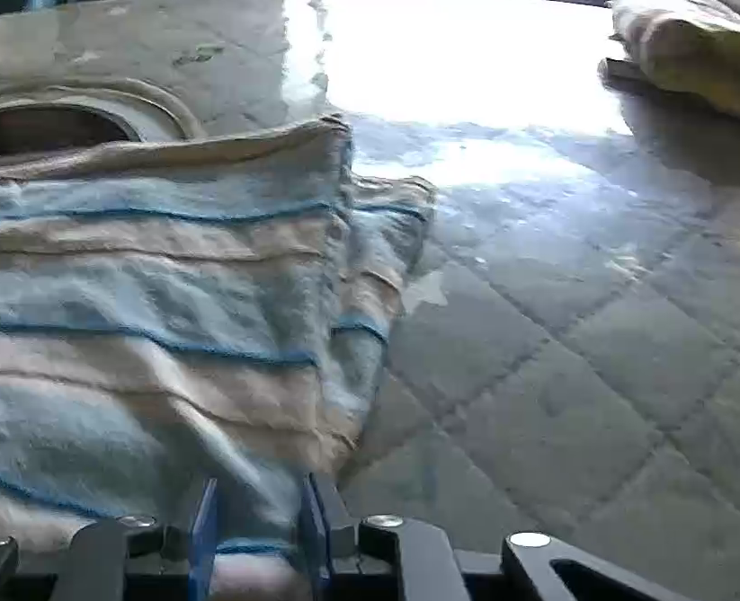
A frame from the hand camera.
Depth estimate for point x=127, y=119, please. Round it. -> 0.36 meters
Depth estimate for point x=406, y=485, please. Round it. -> 0.19 meters
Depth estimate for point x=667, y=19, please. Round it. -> 0.37 meters
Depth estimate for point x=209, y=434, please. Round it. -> 0.18 meters
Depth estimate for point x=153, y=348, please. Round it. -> 0.20 meters
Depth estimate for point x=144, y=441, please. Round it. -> 0.18 meters
